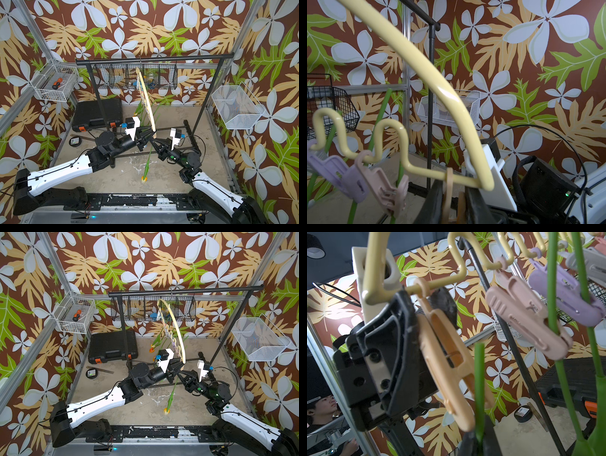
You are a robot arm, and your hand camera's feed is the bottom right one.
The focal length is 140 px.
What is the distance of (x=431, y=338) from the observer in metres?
0.071

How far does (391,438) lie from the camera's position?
0.431m

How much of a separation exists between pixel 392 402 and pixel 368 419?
0.042 meters

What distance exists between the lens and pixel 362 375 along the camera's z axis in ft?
0.421

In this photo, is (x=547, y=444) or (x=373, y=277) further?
(x=547, y=444)

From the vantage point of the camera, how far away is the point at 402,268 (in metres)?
0.770

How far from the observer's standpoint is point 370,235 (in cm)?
8.2

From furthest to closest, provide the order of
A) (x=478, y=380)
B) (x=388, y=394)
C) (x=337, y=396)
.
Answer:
(x=337, y=396) > (x=388, y=394) > (x=478, y=380)

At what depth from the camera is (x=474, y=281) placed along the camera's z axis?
79.5 centimetres

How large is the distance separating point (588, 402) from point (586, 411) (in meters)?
0.036

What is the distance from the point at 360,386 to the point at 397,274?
0.100 m

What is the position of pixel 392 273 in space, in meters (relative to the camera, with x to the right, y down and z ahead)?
(-0.061, -0.065, 0.152)

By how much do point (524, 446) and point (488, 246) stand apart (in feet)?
3.071

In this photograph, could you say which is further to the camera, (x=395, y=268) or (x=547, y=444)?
(x=547, y=444)

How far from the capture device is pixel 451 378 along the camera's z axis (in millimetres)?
70

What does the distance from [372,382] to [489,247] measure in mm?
924

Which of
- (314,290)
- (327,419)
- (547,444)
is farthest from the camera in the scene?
(327,419)

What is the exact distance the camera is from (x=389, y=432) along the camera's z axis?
43.3 centimetres

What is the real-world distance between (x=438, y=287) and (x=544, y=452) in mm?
554

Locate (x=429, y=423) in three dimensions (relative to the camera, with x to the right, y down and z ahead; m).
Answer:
(-0.124, 0.351, 0.727)

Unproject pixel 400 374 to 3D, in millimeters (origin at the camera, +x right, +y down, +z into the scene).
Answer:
(-30, 16, 87)

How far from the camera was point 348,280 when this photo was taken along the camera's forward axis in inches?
29.43

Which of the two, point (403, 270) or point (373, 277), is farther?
point (403, 270)
